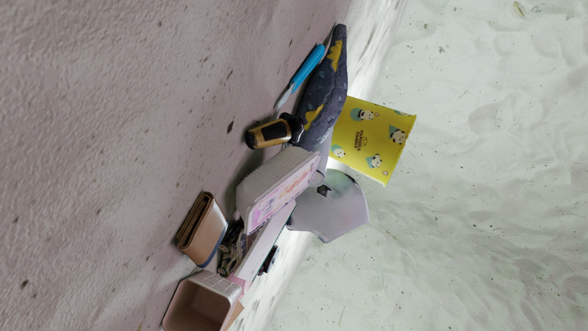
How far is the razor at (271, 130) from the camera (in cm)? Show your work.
Edges: (244, 134), (304, 126)
Real size across the view ≈ 10.2 cm
Apparent size = √((304 - 244)² + (134 - 126)²) = 61 px
Focal length ≈ 420 px
Depth = focal length × real size / apparent size = 420 × 10.2 / 61 = 70.2 cm
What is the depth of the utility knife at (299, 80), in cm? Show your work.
Edges: (324, 45), (276, 109)
Real size across the view ≈ 15.3 cm
Apparent size = √((324 - 276)² + (109 - 45)²) = 80 px
Depth = focal length × real size / apparent size = 420 × 15.3 / 80 = 80.3 cm
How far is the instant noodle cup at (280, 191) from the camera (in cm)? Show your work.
Edges: (240, 216), (318, 152)
Real size across the view ≈ 18.2 cm
Apparent size = √((318 - 240)² + (216 - 152)²) = 101 px
Depth = focal length × real size / apparent size = 420 × 18.2 / 101 = 75.7 cm
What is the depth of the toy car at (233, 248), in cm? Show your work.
Edges: (244, 224), (216, 272)
Real size across the view ≈ 10.8 cm
Apparent size = √((244 - 216)² + (272 - 224)²) = 56 px
Depth = focal length × real size / apparent size = 420 × 10.8 / 56 = 81.0 cm
